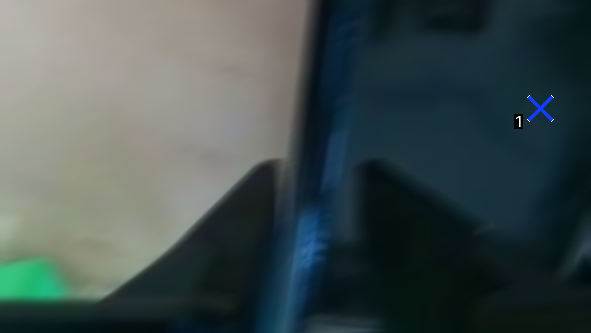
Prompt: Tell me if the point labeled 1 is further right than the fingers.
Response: Yes.

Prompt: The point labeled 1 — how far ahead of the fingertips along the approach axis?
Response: 4.0 centimetres.

